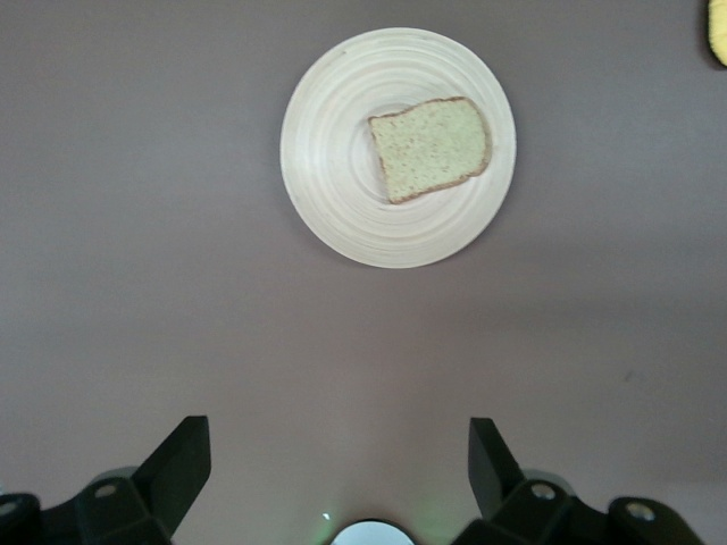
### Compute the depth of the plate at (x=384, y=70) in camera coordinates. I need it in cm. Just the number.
56.8

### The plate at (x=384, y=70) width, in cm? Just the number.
30.4

